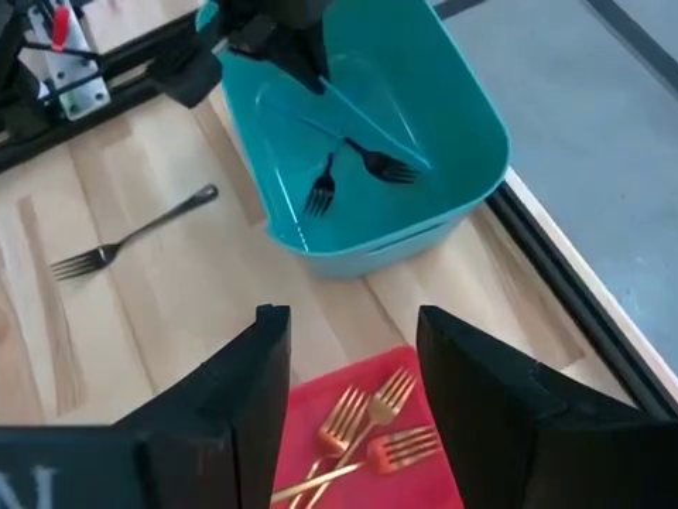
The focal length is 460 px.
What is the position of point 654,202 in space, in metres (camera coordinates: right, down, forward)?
(0.886, -0.145, 1.314)

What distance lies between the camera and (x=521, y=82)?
4.853 ft

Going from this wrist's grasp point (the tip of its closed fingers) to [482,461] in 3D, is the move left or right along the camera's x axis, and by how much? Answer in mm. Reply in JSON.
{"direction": "right", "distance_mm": 19}

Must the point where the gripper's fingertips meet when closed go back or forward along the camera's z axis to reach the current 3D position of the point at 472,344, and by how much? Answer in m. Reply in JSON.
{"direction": "back", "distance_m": 0.022}

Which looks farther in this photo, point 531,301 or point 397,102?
point 397,102

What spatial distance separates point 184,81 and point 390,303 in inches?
9.79

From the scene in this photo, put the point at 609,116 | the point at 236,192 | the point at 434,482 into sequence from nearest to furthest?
the point at 434,482, the point at 236,192, the point at 609,116

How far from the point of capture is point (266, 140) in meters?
0.471

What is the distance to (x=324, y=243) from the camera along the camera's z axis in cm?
43.1

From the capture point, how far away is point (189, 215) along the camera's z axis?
17.96 inches

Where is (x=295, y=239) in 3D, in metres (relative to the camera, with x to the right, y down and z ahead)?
(-0.040, -0.014, 0.425)

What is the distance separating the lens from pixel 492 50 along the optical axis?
1.530 metres

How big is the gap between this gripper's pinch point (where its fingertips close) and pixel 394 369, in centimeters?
28.9

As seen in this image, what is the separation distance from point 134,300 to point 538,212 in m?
0.386

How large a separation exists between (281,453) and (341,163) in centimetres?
27.2

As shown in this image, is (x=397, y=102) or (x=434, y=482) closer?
(x=434, y=482)

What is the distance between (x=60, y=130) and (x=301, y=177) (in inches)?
10.85

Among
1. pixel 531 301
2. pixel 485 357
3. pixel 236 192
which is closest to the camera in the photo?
pixel 485 357

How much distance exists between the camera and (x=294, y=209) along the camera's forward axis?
0.444m

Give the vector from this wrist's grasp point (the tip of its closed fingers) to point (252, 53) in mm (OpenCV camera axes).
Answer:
(-62, -146, 180)

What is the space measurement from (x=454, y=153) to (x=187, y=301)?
0.278 m

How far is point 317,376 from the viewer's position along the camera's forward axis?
395 millimetres

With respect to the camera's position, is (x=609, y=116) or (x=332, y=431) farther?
(x=609, y=116)

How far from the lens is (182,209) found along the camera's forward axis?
458 mm

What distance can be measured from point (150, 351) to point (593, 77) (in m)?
1.579

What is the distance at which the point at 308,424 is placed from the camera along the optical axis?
0.381m

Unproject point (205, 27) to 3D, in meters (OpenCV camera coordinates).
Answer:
(-0.083, -0.141, 0.280)
